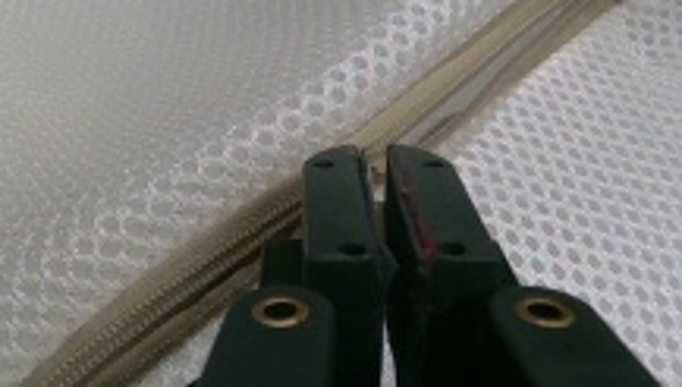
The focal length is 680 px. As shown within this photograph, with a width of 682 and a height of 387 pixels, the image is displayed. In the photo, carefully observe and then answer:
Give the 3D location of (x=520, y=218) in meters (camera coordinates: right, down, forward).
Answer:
(0.036, 0.005, 0.142)

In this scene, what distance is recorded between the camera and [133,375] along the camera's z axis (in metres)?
0.108

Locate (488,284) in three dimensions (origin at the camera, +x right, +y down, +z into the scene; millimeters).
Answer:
(16, 10, 77)

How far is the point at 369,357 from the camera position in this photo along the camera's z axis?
7.8 cm

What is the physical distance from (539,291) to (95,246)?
6.7cm

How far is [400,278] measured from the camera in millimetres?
85

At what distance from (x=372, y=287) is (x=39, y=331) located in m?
0.054

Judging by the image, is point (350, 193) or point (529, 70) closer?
point (350, 193)

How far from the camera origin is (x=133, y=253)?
0.107m

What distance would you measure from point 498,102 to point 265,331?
4.12 inches

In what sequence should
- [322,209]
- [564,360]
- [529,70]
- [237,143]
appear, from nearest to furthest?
1. [564,360]
2. [322,209]
3. [237,143]
4. [529,70]

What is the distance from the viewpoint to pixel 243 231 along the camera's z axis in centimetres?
11.7

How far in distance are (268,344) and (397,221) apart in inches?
1.20

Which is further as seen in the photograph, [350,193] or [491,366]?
[350,193]

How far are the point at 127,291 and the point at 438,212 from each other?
5.1 centimetres

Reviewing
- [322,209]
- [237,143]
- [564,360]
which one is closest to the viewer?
[564,360]

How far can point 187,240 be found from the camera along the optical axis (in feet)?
0.367

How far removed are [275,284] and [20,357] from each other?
44 millimetres

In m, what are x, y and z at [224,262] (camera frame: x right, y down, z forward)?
(-0.020, 0.012, 0.115)

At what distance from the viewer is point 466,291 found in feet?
0.251

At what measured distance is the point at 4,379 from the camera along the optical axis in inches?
3.83

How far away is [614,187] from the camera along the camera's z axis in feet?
0.512
